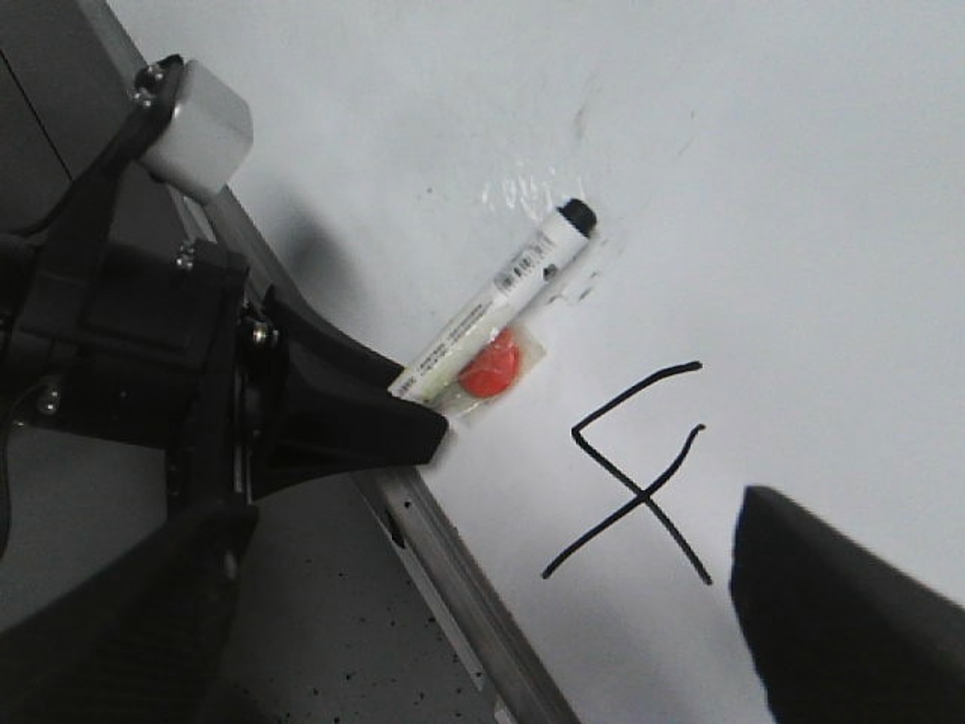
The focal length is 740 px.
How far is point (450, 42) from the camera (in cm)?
31.8
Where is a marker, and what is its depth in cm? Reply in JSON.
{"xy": [561, 237], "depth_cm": 26.4}
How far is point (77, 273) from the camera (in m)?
0.204
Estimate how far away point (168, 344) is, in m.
0.214
